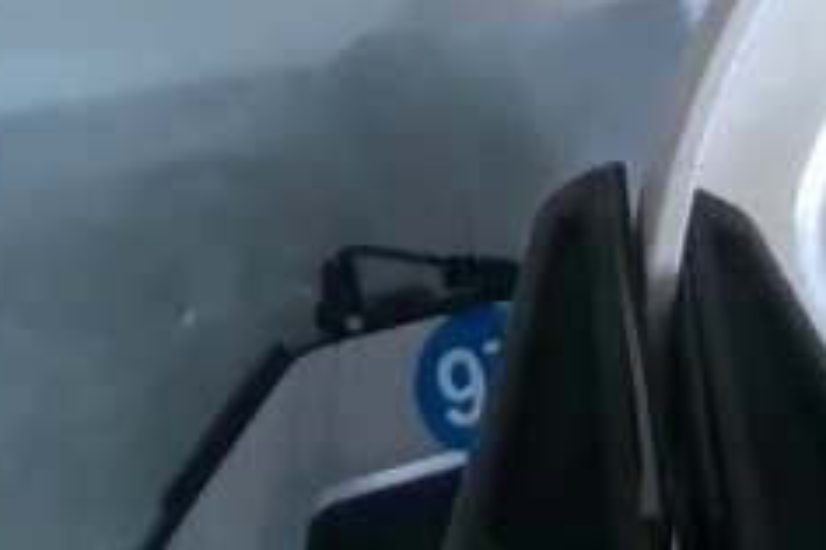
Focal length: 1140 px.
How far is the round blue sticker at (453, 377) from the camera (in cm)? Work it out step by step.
Actual size ≈ 8.3 cm
Edges: (440, 441), (469, 308)
Size in pixels = √((469 - 440)² + (441 - 308)²) = 136 px
Depth = focal length × actual size / size in pixels = 1140 × 8.3 / 136 = 69.6 cm
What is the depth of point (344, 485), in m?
0.683
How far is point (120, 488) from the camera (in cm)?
88.1
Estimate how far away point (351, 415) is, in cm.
68.5
